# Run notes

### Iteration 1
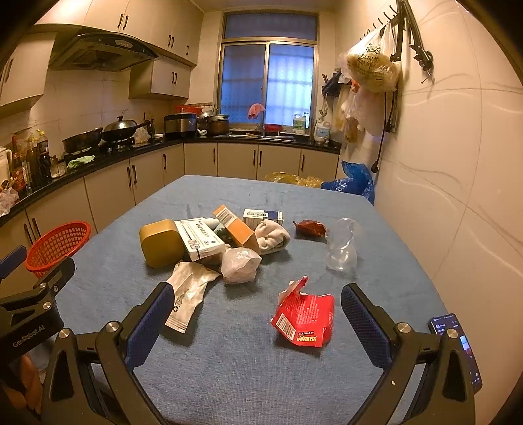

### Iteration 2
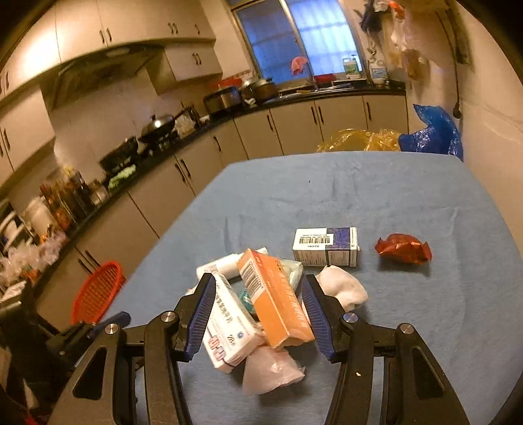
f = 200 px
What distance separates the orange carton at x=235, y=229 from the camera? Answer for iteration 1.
11.4 in
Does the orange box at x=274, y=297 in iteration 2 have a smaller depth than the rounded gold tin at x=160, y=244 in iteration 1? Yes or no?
Yes
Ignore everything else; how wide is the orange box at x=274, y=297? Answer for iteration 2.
1.5 in
